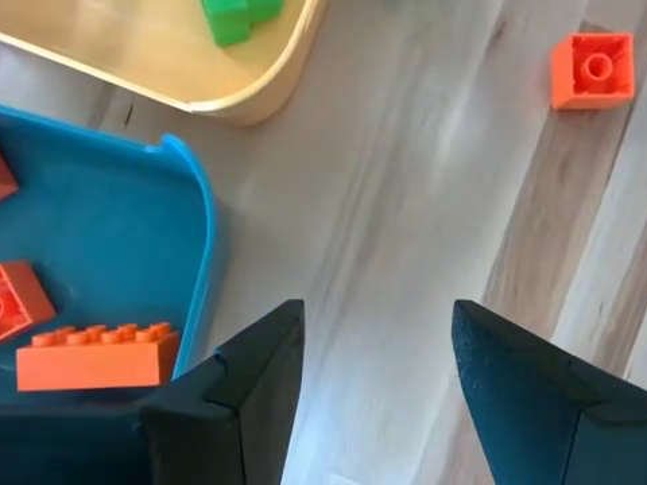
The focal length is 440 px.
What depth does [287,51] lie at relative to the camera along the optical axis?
0.155 meters

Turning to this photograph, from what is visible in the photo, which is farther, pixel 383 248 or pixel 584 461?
pixel 383 248

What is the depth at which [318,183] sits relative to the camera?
0.235 m

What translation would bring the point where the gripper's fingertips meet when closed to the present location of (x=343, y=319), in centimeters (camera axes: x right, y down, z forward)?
(-0.5, 2.1, 12.5)

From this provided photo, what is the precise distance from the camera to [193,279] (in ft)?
0.764

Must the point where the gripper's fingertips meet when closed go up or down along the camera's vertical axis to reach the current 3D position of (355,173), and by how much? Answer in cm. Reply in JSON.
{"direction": "up", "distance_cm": 5.7}

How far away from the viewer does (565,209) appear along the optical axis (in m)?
0.230

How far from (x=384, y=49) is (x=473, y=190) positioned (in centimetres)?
9.0

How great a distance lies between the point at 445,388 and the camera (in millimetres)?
231

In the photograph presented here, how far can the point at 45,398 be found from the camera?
0.754ft

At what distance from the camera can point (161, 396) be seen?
0.062m

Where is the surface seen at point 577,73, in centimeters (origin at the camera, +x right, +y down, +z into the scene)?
(12.9, -8.6, 21.4)

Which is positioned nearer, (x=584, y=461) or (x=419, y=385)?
(x=584, y=461)

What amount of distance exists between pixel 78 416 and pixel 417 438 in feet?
0.743

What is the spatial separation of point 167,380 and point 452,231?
0.531 feet

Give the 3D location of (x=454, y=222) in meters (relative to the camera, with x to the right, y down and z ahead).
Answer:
(0.071, -0.011, 0.232)

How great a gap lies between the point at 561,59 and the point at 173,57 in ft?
0.666

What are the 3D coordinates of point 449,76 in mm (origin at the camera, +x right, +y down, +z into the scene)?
(68, -90, 233)

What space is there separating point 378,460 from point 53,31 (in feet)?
0.939

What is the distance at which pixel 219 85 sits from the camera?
0.771 feet

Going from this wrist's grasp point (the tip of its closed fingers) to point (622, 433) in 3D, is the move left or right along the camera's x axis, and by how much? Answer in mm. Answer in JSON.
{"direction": "right", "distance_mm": 20}

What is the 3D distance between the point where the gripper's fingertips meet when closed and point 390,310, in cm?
12.7

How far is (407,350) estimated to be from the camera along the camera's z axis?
232 mm

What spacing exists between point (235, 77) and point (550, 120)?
172 millimetres

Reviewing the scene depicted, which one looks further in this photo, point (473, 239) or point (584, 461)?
point (473, 239)
